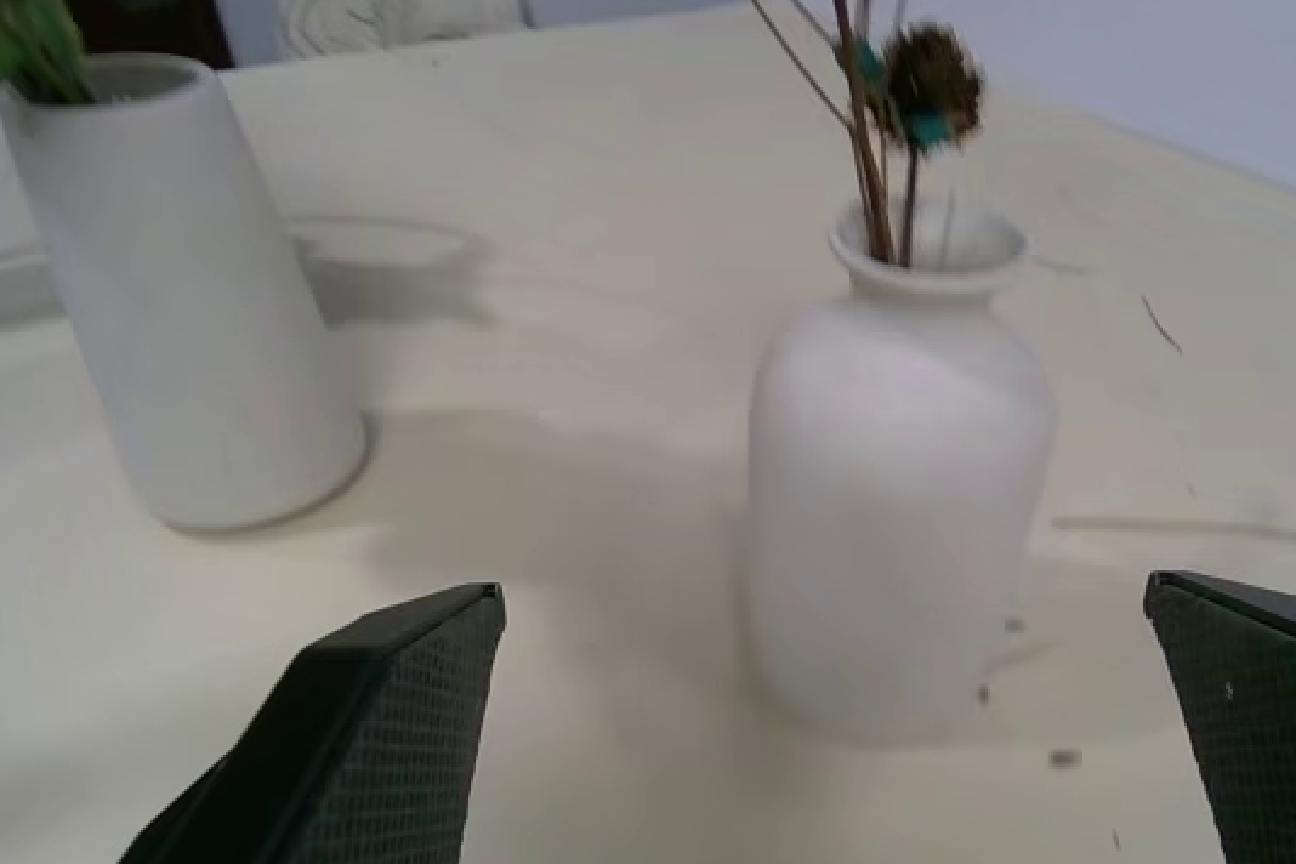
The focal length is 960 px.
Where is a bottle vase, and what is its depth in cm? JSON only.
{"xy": [899, 527], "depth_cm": 23.1}
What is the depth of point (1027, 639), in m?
0.304
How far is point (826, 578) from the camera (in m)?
0.248
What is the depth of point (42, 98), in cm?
25.9
